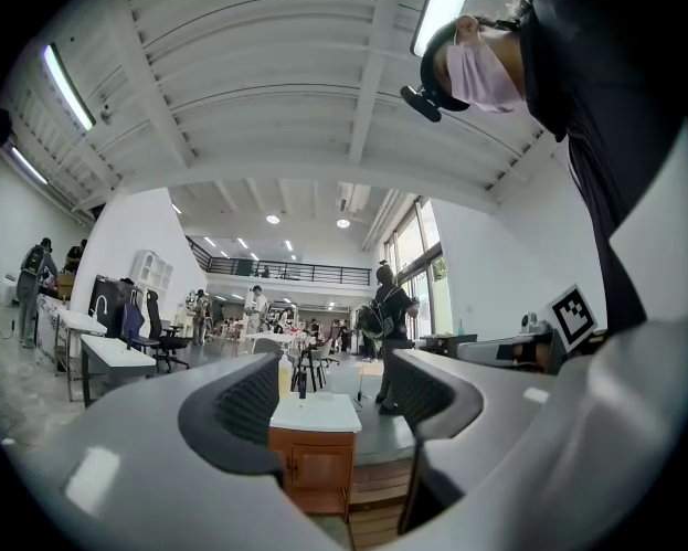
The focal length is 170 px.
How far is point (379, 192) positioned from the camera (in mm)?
5251

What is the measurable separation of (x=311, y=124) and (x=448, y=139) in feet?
4.438

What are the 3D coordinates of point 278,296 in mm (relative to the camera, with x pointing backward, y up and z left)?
(-6159, -823, 2521)

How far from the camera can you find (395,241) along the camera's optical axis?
595.1cm

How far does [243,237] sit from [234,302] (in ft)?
9.219

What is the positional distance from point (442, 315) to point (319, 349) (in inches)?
108.08

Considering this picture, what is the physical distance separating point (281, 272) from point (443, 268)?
5487 mm

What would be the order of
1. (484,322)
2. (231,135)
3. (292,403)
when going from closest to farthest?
(292,403) → (231,135) → (484,322)

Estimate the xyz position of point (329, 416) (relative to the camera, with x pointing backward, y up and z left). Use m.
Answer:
(-0.735, -0.759, 0.073)

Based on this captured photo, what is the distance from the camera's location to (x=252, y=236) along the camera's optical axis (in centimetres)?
655.2

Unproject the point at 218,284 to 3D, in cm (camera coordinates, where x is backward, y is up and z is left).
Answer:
(-565.8, -37.5, 499.4)

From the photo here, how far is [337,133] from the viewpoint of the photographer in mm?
1296

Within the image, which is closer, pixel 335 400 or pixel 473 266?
pixel 335 400

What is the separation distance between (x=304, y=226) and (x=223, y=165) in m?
5.648

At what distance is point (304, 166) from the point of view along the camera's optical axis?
4.567 ft

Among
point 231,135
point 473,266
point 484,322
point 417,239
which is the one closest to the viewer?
point 231,135

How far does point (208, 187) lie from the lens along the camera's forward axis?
517.7 centimetres

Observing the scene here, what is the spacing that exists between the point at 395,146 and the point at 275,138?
1222 millimetres

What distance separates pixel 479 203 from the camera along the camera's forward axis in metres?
1.678

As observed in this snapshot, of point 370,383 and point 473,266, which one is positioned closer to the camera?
point 473,266

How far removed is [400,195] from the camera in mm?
4694

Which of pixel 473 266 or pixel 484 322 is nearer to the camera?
pixel 484 322

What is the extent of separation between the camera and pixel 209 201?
5.960 meters
